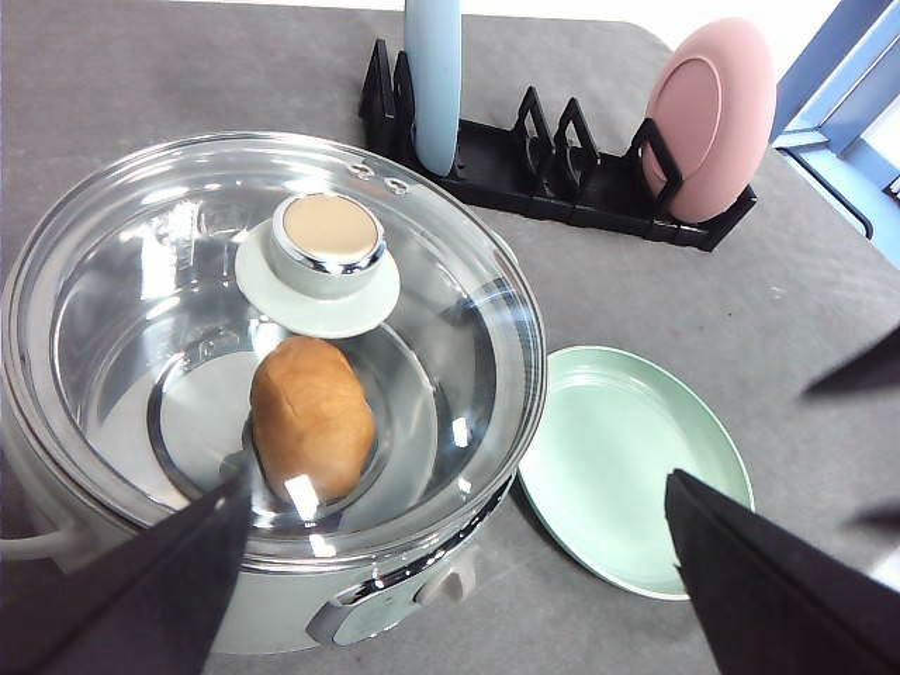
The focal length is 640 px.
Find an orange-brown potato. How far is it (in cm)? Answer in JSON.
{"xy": [311, 415], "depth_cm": 31.8}
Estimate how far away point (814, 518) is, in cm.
54.6
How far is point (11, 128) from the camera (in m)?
0.493
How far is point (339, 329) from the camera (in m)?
0.267
